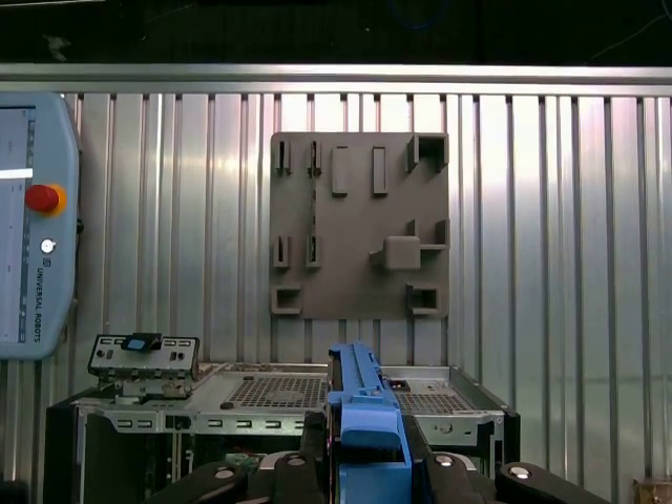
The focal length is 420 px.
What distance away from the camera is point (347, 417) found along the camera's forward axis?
0.388ft

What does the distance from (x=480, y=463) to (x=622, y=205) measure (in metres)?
0.37

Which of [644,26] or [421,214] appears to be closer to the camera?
[421,214]

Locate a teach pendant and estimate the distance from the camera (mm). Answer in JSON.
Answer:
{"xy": [30, 231], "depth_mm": 446}

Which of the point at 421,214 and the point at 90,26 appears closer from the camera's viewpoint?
the point at 421,214

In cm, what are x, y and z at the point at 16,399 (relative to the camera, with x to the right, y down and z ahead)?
(-37.4, 16.6, 48.0)

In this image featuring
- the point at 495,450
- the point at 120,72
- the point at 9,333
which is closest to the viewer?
the point at 495,450

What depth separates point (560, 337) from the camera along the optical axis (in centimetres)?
48.7

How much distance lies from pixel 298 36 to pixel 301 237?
1.11m

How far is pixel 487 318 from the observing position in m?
0.49

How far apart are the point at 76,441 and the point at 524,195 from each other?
50.8 cm

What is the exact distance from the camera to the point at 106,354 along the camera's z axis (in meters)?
0.35

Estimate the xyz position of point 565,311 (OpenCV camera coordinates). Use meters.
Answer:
(0.272, 0.064, 0.489)

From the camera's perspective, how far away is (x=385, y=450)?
0.12m

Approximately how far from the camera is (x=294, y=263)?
1.568 ft

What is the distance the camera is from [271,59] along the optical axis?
134.3cm

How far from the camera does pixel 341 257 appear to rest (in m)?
0.48

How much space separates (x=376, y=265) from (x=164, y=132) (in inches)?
11.71
